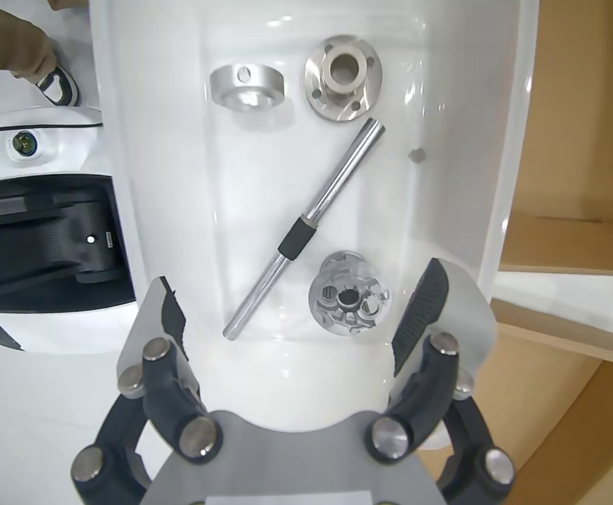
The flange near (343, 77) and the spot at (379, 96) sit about 3.3 centimetres from each other.
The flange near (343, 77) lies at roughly 18.4 centimetres from the camera.
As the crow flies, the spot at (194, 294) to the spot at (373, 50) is 26.0 centimetres.
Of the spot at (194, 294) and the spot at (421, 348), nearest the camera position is the spot at (421, 348).
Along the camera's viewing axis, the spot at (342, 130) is 20.4 centimetres out.
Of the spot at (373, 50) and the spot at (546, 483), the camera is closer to the spot at (373, 50).
